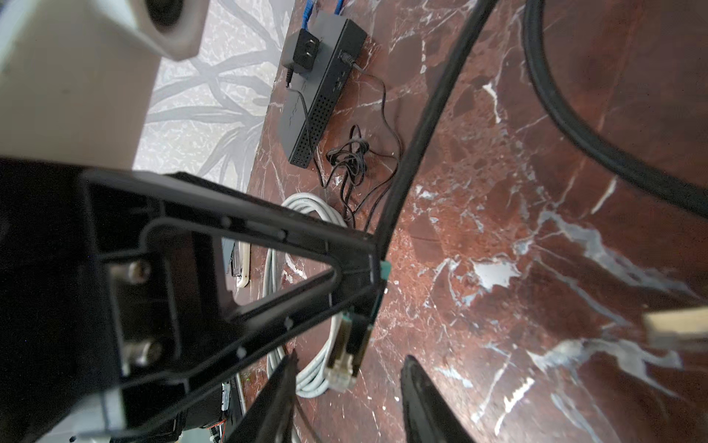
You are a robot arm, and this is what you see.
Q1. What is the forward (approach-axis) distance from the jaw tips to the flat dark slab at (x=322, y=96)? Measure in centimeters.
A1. I'd say 25.4 centimeters.

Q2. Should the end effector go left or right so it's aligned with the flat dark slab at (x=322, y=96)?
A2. Left.

